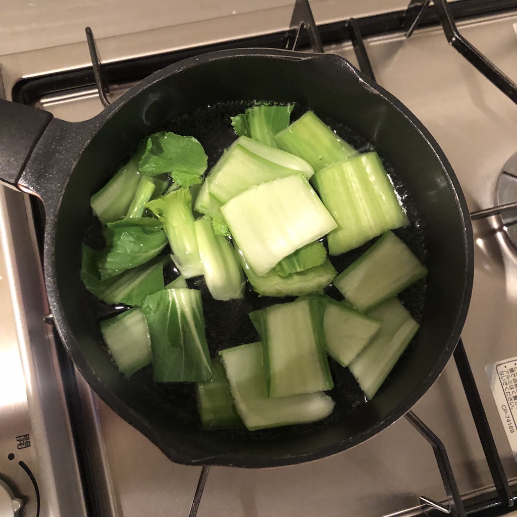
Q1. How wide is the chopped bok choy stem at pixel x=257, y=396, so I know how far to open the claw?
A1. 3.8 cm

Q2. I need the length of the bok choy at pixel x=177, y=335.
A2. 4.4 cm

Q3. Distance from the bok choy at pixel x=177, y=335 to the chopped bok choy stem at pixel x=257, y=396?
A3. 4.7 cm

Q4. Can u tell how long the chopped bok choy stem at pixel x=257, y=396 is
A4. 5.5 cm

